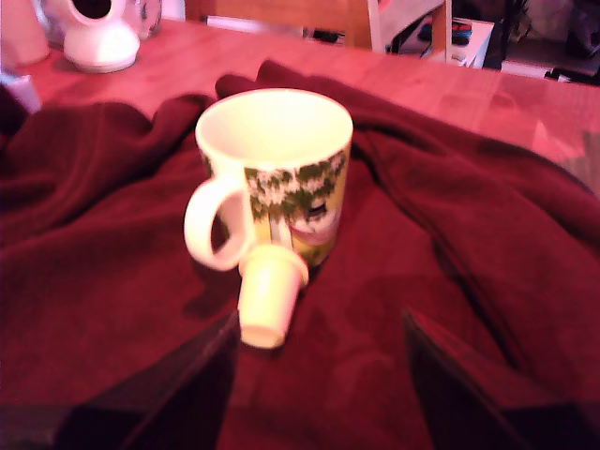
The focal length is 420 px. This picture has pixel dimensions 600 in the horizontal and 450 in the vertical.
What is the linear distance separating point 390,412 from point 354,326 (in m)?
0.045

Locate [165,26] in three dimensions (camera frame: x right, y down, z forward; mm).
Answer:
(-202, -298, 628)

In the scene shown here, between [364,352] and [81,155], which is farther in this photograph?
[81,155]

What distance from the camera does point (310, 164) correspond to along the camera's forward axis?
0.652ft

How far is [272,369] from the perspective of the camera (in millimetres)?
201

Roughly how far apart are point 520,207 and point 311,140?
136 mm

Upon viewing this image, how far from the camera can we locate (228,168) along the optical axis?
20.1 centimetres

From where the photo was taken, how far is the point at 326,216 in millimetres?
231

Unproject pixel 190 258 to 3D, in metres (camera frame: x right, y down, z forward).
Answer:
(-0.067, 0.018, 0.255)

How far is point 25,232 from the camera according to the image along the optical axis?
0.261 metres

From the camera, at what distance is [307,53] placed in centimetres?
54.3

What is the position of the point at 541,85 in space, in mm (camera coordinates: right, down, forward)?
(260, -156, 463)

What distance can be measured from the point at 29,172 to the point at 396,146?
10.17 inches

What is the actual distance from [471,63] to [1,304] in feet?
5.449

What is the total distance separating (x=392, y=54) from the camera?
0.540m

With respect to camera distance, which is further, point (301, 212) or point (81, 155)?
point (81, 155)

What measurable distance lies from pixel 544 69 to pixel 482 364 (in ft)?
9.731

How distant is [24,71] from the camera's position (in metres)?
0.497

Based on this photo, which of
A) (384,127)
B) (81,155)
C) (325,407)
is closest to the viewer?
(325,407)

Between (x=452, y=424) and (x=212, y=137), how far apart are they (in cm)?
18.6

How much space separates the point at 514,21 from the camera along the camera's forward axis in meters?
2.667

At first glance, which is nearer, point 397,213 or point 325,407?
point 325,407

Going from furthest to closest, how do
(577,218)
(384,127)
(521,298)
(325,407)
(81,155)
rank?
1. (384,127)
2. (81,155)
3. (577,218)
4. (521,298)
5. (325,407)
